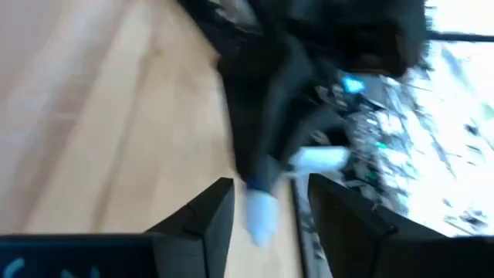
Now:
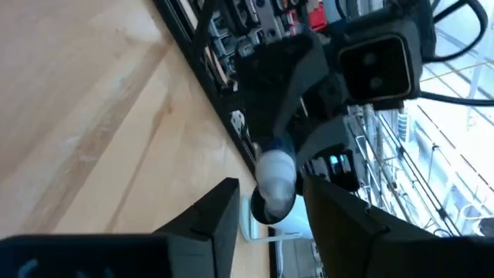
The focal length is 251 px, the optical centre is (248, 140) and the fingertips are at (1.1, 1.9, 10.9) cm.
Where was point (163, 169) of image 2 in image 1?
[160, 119]
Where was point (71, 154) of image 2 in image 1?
[44, 113]
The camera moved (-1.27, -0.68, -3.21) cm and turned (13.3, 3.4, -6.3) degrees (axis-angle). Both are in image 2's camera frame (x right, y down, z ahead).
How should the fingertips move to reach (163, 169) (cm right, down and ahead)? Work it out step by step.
In image 1: (160, 119)
Lens distortion: small
Without the rotation = (160, 119) rotated by (-13.3, -3.4, 6.3) degrees = (142, 167)
Shift in x = 142 - 163 = -21 px
Pixels from centre = 142 - 248 = -106 px
Depth = (focal length × move right - pixels from centre × move ahead) / shift = (251 × (-1.27) - (-106) × (-3.21)) / (-21) = (-318.77 - 340.26) / (-21) = -659.03 / (-21) = 31.4 cm
Right of the camera = (x - centre x) × depth / focal length = (163 - 248) × 31.4 / 251 = -10.6 cm
Down from the camera = (y - centre y) × depth / focal length = (169 - 140) × 31.4 / 251 = 3.6 cm
Offset = (right, down, depth) - fingertips = (-10.6, 3.6, 31.4) - (1.1, 1.9, 10.9) = (-11.7, 1.7, 20.5) cm
Between the fingers? no
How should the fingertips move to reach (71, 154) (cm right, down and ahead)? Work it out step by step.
In image 1: (44, 113)
Lens distortion: small
Without the rotation = (44, 113) rotated by (-13.3, -3.4, 6.3) degrees = (21, 147)
Shift in x = 21 - 71 = -50 px
Pixels from centre = 21 - 248 = -227 px
Depth = (focal length × move right - pixels from centre × move ahead) / shift = (251 × (-1.27) - (-227) × (-3.21)) / (-50) = (-318.77 - 728.67) / (-50) = -1047.44 / (-50) = 20.9 cm
Right of the camera ≈ -14.9 cm
Down from the camera ≈ 1.2 cm
Offset = (right, down, depth) - fingertips = (-14.9, 1.2, 20.9) - (1.1, 1.9, 10.9) = (-16.0, -0.7, 10.0) cm
Between the fingers? no
